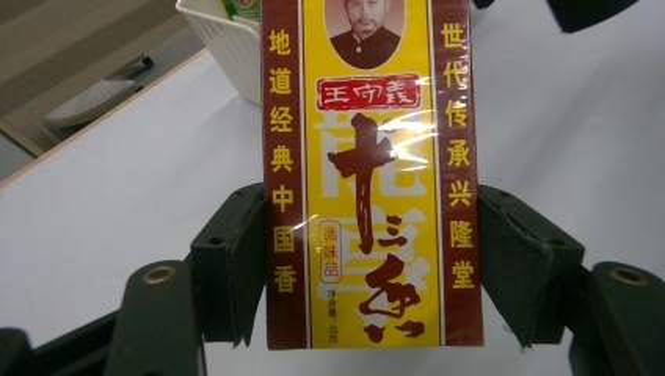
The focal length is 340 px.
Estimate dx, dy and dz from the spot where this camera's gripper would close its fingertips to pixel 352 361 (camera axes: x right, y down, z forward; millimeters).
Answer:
(-1, 73, 44)

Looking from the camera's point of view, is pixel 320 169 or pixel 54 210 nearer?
pixel 320 169

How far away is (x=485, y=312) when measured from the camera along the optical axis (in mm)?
153

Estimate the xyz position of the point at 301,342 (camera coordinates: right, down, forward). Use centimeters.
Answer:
(-0.8, 3.8, 8.3)

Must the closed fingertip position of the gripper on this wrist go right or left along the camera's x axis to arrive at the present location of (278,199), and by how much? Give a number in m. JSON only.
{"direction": "left", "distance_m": 0.023}

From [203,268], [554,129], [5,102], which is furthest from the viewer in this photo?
[5,102]

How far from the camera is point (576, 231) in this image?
16.8cm

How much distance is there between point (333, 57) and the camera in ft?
0.276

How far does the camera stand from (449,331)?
0.082m

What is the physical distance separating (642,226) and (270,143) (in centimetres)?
18.3

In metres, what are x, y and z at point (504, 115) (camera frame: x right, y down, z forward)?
(0.114, -0.049, 0.226)

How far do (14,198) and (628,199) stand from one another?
1.536 feet

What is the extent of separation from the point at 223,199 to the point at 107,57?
4.141 ft

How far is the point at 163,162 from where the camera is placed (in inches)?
11.45

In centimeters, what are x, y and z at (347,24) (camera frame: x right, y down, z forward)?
(0.4, -4.1, 8.4)

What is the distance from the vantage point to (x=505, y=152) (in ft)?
0.680

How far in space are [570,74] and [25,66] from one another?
1406 millimetres

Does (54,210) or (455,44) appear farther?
(54,210)

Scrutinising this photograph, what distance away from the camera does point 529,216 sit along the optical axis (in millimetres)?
73

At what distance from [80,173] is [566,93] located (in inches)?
15.86

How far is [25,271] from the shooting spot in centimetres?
25.0

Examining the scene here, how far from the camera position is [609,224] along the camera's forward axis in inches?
6.53

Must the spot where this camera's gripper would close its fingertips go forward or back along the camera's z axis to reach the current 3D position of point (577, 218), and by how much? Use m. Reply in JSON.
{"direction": "forward", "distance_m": 0.058}

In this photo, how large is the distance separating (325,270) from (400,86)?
48mm

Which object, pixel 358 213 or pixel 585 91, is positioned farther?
pixel 585 91

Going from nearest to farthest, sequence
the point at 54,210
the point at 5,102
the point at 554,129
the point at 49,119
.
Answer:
the point at 554,129, the point at 54,210, the point at 5,102, the point at 49,119

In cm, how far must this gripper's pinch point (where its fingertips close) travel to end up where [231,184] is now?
16.3
